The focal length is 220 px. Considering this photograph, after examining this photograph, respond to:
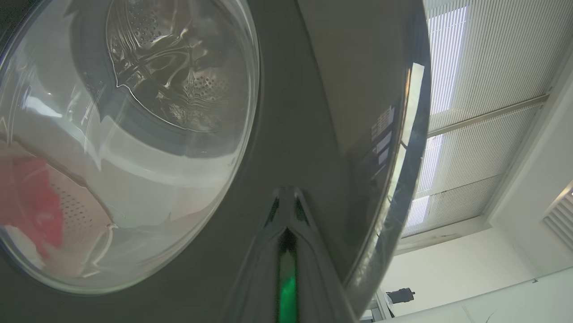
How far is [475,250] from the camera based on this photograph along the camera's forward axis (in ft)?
8.499

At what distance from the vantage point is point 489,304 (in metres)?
1.153

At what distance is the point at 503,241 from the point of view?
255.9cm

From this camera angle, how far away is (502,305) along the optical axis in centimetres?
112.9
